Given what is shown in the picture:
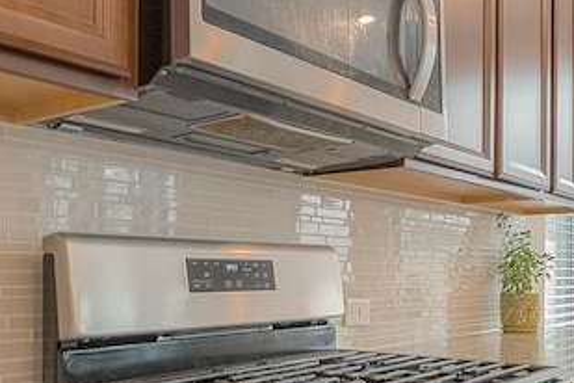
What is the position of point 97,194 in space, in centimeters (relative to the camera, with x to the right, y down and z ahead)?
(-36, 1, 136)

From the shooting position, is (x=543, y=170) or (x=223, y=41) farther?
(x=543, y=170)

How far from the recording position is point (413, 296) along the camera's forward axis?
2181mm

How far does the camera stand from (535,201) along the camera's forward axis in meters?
2.38

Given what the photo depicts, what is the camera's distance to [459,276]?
8.04 feet

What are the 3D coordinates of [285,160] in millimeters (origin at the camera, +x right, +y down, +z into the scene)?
(-3, -68, 1646)

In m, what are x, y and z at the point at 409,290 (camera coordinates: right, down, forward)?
(0.38, 0.31, 2.17)

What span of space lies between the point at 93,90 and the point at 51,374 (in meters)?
0.50

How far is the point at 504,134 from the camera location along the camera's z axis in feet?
6.66

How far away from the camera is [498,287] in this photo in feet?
8.83

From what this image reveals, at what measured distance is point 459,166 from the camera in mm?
1819

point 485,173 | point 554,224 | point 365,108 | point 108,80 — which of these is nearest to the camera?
point 108,80

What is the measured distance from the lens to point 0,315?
3.93 feet

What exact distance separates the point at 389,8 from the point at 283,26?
0.34 metres

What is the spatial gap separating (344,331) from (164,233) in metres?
0.66

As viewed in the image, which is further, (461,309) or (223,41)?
(461,309)

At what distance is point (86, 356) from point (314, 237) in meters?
0.78

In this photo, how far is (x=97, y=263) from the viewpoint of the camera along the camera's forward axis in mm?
1235

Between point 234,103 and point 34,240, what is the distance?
43 cm

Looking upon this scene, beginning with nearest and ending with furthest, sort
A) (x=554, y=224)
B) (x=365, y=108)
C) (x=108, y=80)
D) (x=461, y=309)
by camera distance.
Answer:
1. (x=108, y=80)
2. (x=365, y=108)
3. (x=461, y=309)
4. (x=554, y=224)

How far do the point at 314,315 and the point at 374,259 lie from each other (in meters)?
0.43

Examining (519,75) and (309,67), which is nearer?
(309,67)

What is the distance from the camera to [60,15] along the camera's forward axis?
95 cm
